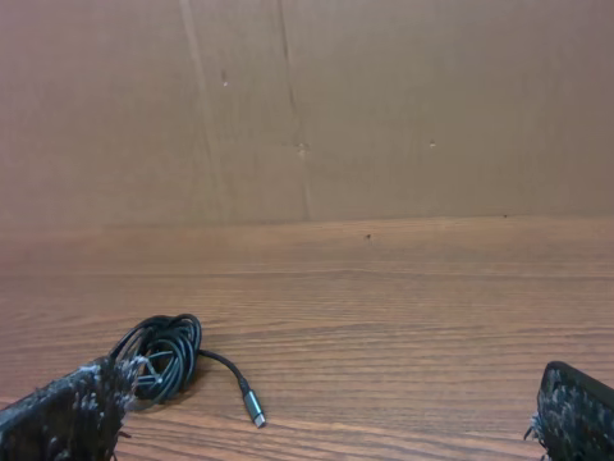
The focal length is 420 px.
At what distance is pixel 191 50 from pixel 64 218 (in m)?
0.405

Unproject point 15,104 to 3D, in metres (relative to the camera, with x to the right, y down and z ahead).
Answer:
(-0.473, -0.206, 0.709)

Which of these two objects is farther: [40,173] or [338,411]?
[40,173]

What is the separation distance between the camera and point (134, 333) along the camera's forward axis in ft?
1.358

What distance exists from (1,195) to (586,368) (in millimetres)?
934

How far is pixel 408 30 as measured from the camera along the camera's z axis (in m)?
0.517

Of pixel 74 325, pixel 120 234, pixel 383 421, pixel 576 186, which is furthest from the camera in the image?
pixel 120 234

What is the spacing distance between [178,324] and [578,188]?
53.4cm

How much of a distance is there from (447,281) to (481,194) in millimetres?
189

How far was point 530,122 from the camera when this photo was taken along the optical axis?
523mm

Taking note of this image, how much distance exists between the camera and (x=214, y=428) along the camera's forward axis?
1.058 feet

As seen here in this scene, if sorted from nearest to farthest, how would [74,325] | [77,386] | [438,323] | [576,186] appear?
[77,386], [438,323], [74,325], [576,186]

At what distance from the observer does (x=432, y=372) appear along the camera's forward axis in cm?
33.7

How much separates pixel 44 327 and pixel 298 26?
1.576 feet

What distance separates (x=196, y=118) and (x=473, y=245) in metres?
0.442

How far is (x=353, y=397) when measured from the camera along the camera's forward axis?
32.6 centimetres

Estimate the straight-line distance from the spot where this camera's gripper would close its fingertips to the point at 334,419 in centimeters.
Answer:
24.3

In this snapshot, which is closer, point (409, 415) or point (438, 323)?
point (409, 415)

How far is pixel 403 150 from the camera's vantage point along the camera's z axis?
0.581 m

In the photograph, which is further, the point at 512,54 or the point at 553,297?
the point at 512,54

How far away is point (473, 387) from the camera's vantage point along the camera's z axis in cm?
31.5

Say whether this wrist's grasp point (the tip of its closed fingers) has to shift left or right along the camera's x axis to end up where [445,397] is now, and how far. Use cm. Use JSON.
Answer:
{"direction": "right", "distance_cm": 10.0}

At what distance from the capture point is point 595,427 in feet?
0.235

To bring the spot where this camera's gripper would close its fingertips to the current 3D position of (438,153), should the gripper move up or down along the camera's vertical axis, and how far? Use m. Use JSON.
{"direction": "up", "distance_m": 0.143}

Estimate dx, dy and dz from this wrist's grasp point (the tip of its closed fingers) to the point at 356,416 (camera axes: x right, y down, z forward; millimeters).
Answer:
(30, 106, 215)

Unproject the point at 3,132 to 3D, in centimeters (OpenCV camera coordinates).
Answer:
(-51.3, -16.6, 73.9)

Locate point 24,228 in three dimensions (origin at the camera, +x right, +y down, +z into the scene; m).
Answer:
(-0.528, -0.004, 0.819)
